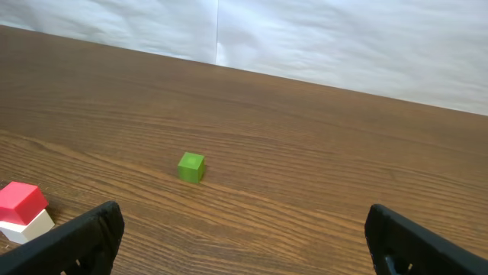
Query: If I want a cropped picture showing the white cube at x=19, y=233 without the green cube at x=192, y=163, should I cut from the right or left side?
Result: right
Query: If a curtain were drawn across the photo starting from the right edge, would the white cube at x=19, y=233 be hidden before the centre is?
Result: no
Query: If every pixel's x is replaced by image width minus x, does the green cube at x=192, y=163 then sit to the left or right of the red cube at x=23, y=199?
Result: left
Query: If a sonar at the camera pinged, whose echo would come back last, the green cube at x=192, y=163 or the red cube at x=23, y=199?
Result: the green cube
